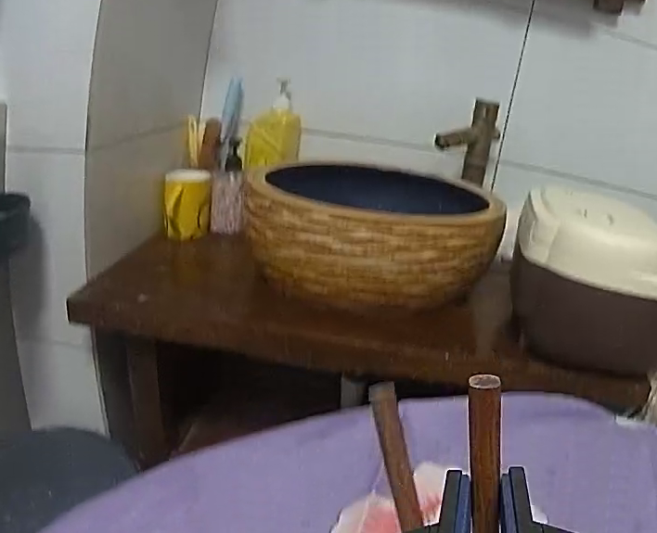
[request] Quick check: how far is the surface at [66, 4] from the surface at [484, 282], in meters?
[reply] Roughly 0.775 m in a straight line.
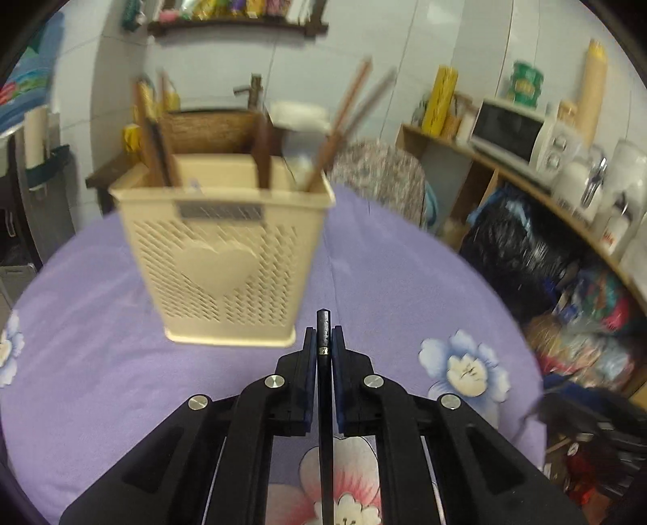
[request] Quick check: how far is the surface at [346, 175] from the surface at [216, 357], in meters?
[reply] Roughly 0.677 m in a straight line.
